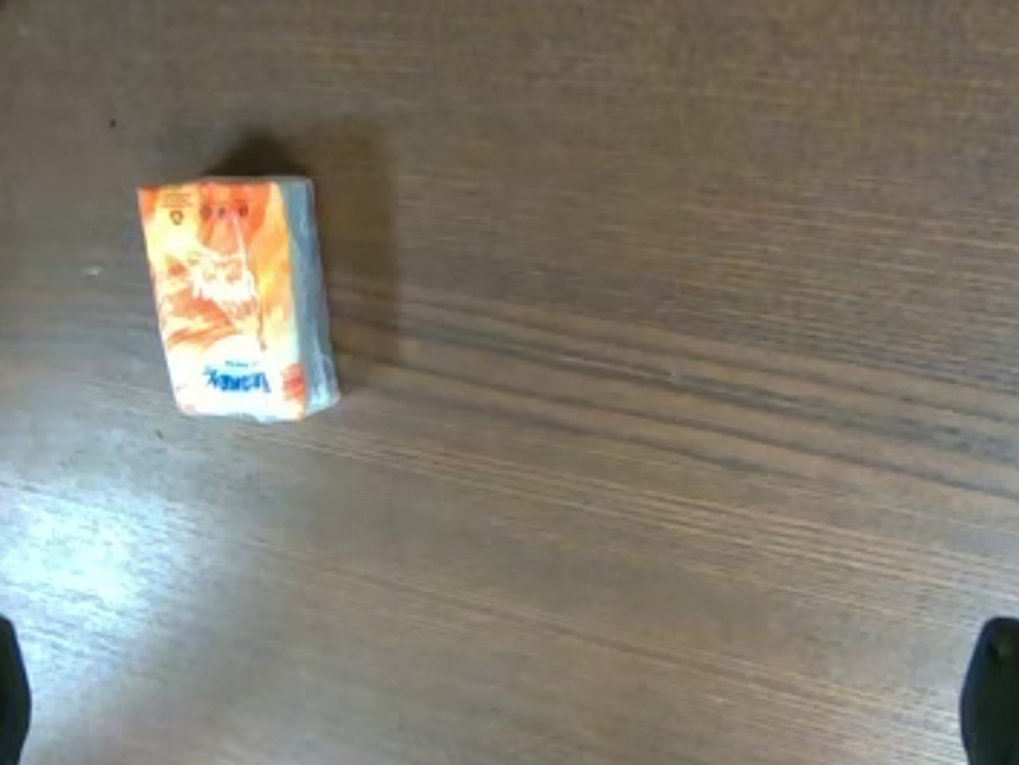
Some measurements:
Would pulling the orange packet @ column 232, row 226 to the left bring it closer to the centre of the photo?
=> No
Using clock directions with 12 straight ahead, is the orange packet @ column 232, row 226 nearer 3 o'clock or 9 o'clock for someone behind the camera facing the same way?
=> 9 o'clock
